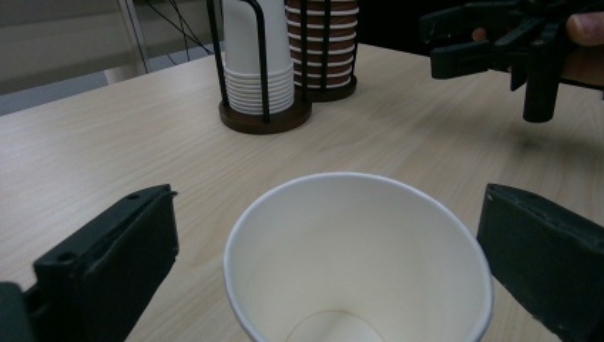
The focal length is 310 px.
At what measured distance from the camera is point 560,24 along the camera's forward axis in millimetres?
218

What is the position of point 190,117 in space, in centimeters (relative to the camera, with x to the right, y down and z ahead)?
(-12.9, -6.2, 35.7)

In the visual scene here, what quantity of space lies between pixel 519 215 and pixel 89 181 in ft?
0.993

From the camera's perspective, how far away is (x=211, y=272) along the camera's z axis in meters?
0.192

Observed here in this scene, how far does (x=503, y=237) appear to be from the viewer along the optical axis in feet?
0.261

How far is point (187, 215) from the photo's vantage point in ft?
0.758

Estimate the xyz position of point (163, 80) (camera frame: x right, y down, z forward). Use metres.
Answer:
(-0.204, -0.134, 0.454)

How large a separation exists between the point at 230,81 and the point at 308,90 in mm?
106

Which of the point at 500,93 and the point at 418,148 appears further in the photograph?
the point at 500,93

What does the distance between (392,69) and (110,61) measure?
146.3cm

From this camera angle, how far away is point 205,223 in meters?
0.226

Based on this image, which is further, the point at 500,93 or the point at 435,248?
the point at 500,93

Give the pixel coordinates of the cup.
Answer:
[356, 257]

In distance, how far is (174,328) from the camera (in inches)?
6.48

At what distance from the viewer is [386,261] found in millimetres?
135

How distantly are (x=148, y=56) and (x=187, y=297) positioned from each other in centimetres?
168.7

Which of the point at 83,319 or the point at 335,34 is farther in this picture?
the point at 335,34

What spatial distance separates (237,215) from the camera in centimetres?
23.1
